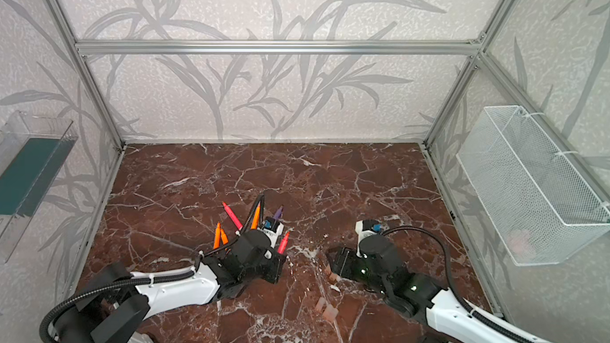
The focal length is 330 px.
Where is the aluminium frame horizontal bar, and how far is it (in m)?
(82, 47), 0.954 m
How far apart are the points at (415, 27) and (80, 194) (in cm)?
113.9
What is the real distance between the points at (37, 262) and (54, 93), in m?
0.454
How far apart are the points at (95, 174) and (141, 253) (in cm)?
36.0
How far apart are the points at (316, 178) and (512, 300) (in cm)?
63.7
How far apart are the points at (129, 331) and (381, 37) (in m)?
0.975
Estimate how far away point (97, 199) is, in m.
1.132
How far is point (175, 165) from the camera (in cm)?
117.4
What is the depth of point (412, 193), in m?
1.093
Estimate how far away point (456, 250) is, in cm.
96.3
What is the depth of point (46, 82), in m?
0.874
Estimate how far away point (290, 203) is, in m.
1.069
